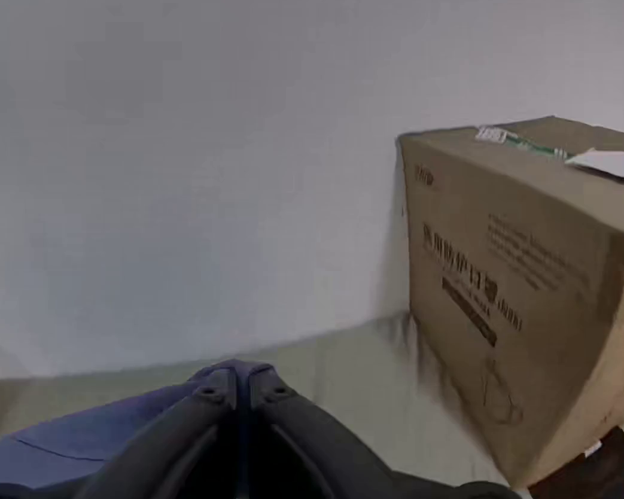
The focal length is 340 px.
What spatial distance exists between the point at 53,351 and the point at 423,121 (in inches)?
49.61

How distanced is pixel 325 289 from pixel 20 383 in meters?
1.09

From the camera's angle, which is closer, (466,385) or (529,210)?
(529,210)

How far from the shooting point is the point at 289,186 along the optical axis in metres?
0.78

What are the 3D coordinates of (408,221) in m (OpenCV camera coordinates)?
(0.256, -0.070, 0.877)

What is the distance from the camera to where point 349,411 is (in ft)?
2.33

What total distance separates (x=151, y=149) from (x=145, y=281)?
1.130 feet

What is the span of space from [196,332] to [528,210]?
828 mm

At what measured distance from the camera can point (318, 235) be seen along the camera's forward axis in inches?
33.22

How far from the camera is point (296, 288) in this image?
892 millimetres

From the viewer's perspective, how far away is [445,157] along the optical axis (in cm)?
62.0

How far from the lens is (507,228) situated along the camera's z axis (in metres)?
0.48

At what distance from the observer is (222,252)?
2.660 ft

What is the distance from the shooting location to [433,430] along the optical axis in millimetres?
628

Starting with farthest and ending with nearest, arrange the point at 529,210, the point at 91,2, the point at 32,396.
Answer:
the point at 32,396 → the point at 91,2 → the point at 529,210

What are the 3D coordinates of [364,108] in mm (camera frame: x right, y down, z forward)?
(129, -318, 737)

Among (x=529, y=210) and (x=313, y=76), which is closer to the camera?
(x=529, y=210)

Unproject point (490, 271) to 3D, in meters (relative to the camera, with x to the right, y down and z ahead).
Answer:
(0.311, 0.039, 0.546)

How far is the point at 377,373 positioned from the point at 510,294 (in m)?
0.41

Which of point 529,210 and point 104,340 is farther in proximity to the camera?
point 104,340

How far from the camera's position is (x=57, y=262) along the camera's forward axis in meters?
0.72

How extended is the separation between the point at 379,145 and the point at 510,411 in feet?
2.05

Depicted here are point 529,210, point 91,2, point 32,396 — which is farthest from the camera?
point 32,396
